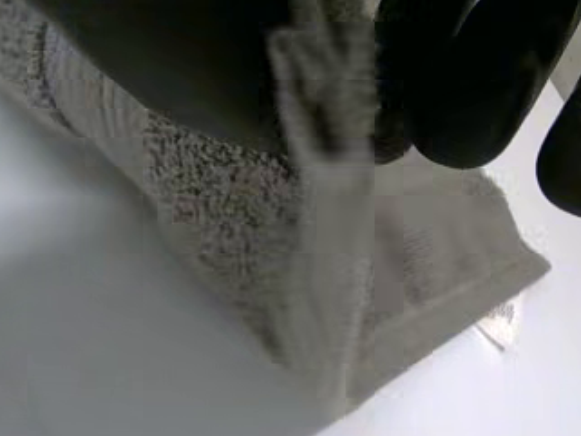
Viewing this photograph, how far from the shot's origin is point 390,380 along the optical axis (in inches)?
11.04

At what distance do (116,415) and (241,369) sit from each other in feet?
0.16

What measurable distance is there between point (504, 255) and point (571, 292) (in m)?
0.08

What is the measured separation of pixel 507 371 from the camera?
0.35 m

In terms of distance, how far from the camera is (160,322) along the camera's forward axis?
23.3 cm

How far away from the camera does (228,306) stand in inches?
9.89

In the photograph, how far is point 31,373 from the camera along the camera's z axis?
0.20 metres

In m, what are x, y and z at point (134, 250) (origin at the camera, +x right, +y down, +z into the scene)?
(-0.050, 0.011, 0.240)

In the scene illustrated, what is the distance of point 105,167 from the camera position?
0.25 m

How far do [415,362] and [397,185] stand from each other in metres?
0.10

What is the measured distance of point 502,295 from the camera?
14.63 inches

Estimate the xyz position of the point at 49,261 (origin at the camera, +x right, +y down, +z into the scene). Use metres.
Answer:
(-0.070, 0.013, 0.219)

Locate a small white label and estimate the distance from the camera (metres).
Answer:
(500, 319), 0.364 metres

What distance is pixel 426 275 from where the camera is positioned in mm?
330

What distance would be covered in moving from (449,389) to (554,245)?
0.19 metres
